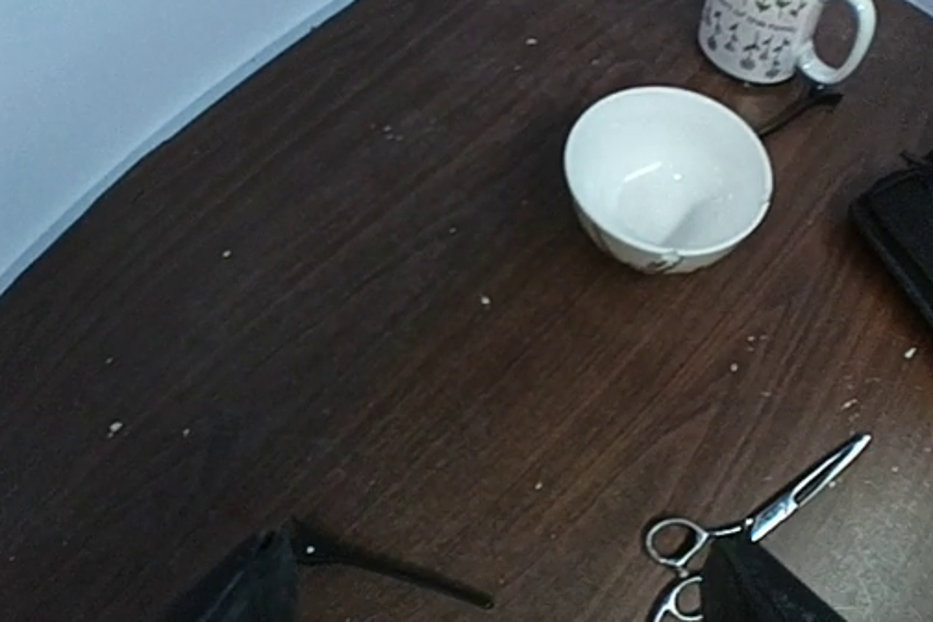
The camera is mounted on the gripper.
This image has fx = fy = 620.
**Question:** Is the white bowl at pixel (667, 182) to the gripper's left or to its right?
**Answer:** right

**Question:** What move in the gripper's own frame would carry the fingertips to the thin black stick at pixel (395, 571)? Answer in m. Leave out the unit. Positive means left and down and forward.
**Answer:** [+0.05, +0.19, +0.13]

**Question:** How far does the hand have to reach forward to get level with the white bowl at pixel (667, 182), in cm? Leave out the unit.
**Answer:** 30

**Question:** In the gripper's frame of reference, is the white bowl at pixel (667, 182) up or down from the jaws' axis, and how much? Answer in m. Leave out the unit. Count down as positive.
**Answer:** +0.03

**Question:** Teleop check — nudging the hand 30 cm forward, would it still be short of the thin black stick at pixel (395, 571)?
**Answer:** no

